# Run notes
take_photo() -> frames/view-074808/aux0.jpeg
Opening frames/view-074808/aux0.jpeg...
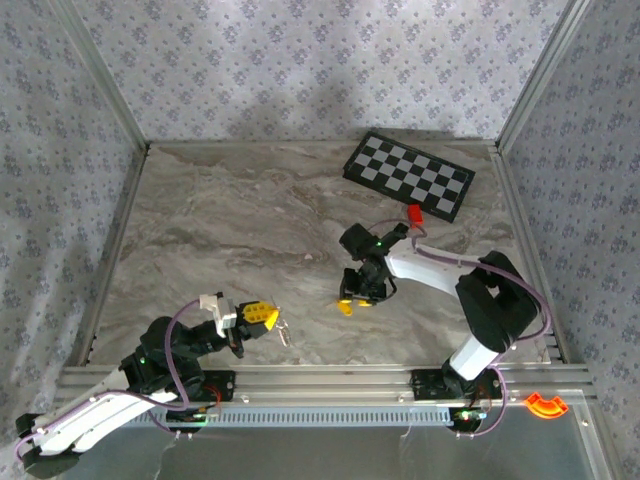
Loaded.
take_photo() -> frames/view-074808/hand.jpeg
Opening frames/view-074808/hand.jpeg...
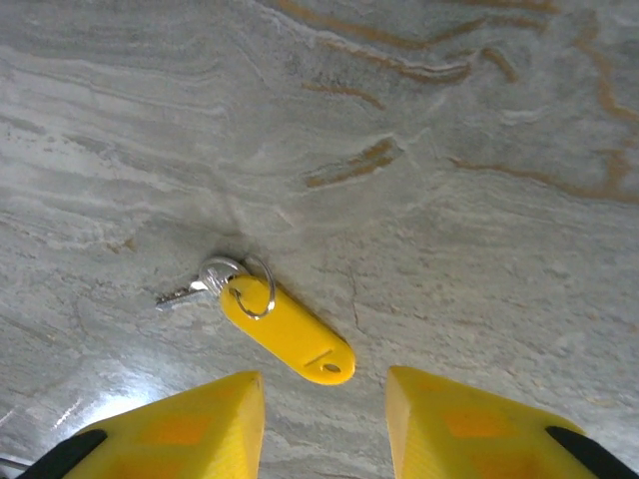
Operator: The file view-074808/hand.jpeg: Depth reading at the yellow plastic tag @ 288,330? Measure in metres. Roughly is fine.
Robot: 0.12 meters
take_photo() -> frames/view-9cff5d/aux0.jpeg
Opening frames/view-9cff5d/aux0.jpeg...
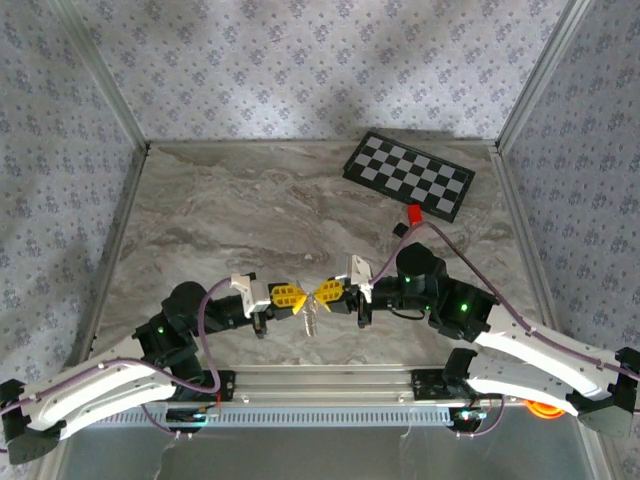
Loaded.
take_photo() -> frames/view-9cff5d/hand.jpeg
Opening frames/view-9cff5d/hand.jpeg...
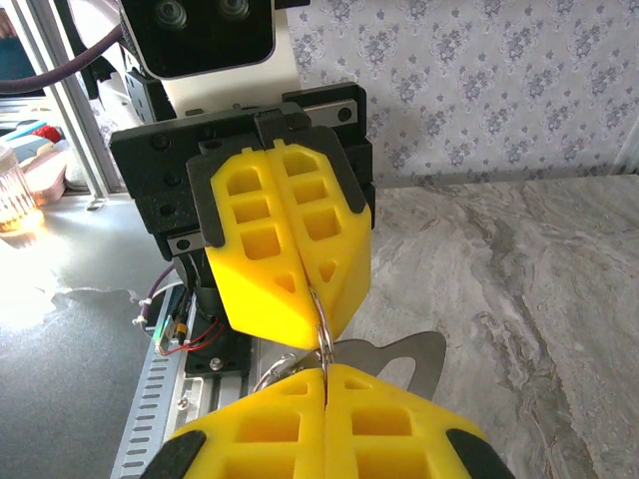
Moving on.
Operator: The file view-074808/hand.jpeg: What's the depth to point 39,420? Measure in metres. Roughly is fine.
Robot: 0.21 meters
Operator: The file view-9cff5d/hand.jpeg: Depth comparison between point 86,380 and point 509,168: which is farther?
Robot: point 509,168
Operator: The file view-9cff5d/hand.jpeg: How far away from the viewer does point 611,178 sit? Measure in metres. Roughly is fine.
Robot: 0.73 meters
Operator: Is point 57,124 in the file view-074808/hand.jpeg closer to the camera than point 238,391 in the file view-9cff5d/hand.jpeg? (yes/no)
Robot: yes
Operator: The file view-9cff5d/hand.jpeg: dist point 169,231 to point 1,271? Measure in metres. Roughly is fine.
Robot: 0.55 meters
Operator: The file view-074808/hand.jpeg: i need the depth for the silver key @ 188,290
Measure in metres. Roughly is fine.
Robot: 0.13 meters
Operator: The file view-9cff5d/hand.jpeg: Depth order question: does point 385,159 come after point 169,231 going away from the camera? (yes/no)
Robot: yes
